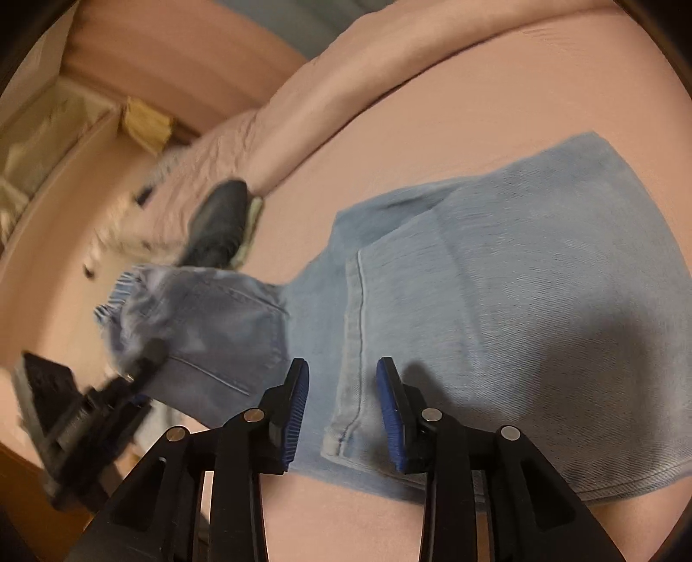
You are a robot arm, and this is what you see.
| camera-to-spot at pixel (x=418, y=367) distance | 14 centimeters. |
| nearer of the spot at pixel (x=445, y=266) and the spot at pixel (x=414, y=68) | The spot at pixel (x=445, y=266). |
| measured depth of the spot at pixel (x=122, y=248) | 95 centimeters. |
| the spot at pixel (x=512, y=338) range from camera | 11 centimeters. |
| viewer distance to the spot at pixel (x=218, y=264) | 53 centimeters. |
